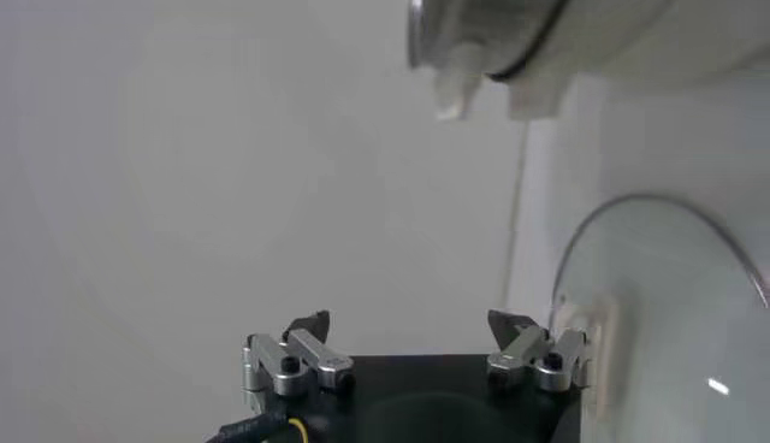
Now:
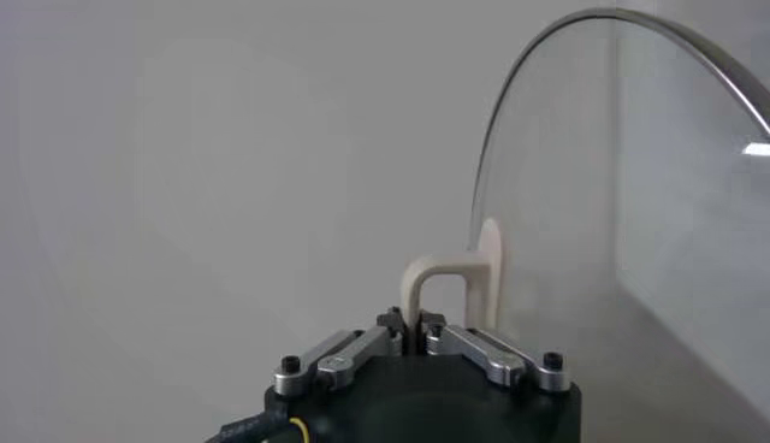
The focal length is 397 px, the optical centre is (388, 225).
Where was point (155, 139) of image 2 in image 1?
[137, 181]
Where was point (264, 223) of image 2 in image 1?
[215, 273]
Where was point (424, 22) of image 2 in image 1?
[385, 147]
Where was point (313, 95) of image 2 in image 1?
[286, 179]
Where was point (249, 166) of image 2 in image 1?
[216, 223]
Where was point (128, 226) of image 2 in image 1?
[84, 251]
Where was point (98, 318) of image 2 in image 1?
[18, 332]
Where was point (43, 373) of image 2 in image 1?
out of view
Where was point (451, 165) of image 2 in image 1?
[385, 258]
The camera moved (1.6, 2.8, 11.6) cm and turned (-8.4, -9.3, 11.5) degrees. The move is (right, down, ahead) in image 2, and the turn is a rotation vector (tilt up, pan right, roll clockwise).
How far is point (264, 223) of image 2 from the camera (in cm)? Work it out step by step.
Match in image 1: (215, 273)
Lens distortion: small
With the camera's turn undone = (215, 273) rotated by (8.4, 9.3, -11.5) degrees = (295, 239)
Shift in x = 295 - 264 = 31 px
Pixels from centre = 295 - 388 = -93 px
Depth = (focal length × move right - pixels from centre × move ahead) / shift = (397 × 1.6 - (-93) × 11.6) / 31 = (635.2 - (-1078.8)) / 31 = 1714 / 31 = 55.3 cm
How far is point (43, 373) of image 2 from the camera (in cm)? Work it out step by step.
Match in image 1: out of view, so can't triangulate
Depth ≈ 65.1 cm
